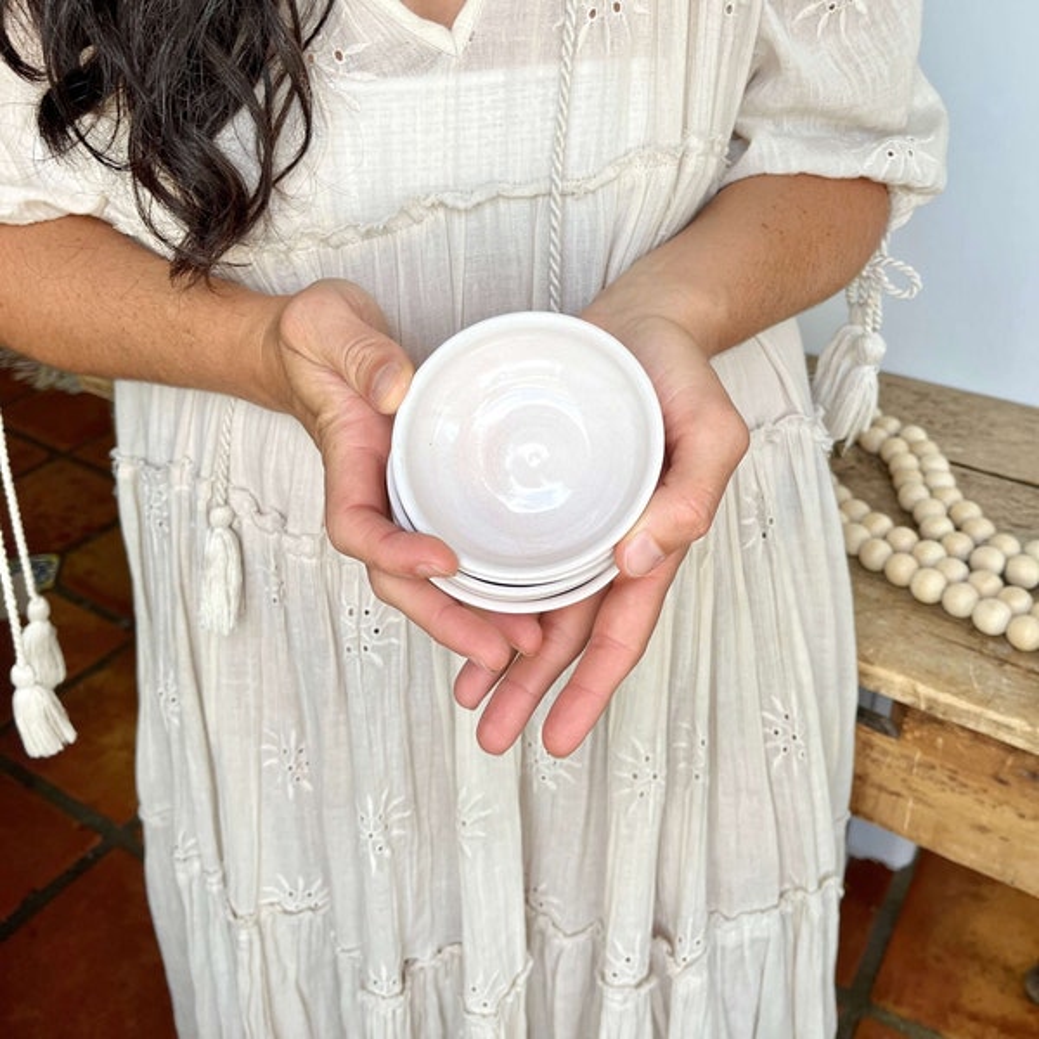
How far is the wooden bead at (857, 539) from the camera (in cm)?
96.2
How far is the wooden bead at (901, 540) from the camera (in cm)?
95.4
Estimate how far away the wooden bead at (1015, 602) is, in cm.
87.3
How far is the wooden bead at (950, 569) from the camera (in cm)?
90.8
